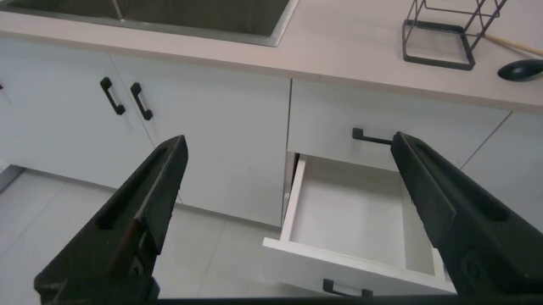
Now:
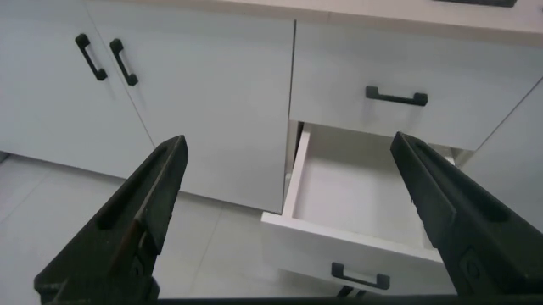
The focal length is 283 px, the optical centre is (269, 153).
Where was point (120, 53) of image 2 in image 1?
[138, 94]
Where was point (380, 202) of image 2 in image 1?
[368, 221]
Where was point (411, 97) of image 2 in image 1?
[392, 137]
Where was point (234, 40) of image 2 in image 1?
[239, 89]
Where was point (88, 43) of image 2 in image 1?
[111, 85]
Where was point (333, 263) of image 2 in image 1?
[325, 280]
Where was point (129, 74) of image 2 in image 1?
[145, 110]
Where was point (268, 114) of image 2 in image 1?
[268, 146]
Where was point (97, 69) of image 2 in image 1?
[117, 104]
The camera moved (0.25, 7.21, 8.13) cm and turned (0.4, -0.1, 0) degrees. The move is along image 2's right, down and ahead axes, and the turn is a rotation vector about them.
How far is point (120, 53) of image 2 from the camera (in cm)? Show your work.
Match in image 1: (138, 94)
Lens distortion: small
Without the rotation = (138, 94) rotated by (-0.4, 0.1, 0) degrees = (139, 96)
Disparity in y = 96 - 53 = 43 px
Pixels from centre = 96 - 153 = -57 px
Depth = (focal length × move down - pixels from centre × move ahead) / disparity = (283 × 7.21 - (-57) × 8.13) / 43 = (2040.43 - (-463.41)) / 43 = 2503.84 / 43 = 58.2 cm
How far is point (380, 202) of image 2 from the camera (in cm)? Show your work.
Match in image 1: (368, 221)
Lens distortion: small
Without the rotation = (368, 221) rotated by (-0.4, 0.1, 0) degrees = (369, 223)
Disparity in y = 223 - 202 = 21 px
Pixels from centre = 223 - 153 = 70 px
Depth = (focal length × move down - pixels from centre × move ahead) / disparity = (283 × 7.21 - 70 × 8.13) / 21 = (2040.43 - 569.1) / 21 = 1471.33 / 21 = 70.1 cm
